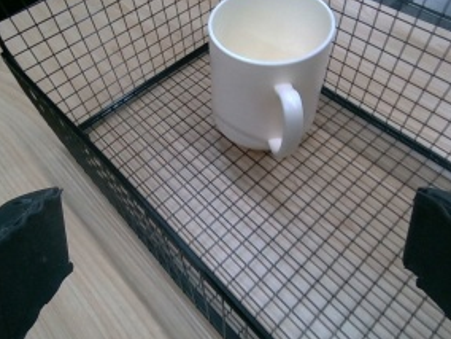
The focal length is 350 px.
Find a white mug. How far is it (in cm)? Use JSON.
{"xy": [270, 21], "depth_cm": 25.9}
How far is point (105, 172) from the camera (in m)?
0.184
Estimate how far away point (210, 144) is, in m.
0.292
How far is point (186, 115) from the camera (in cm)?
31.3
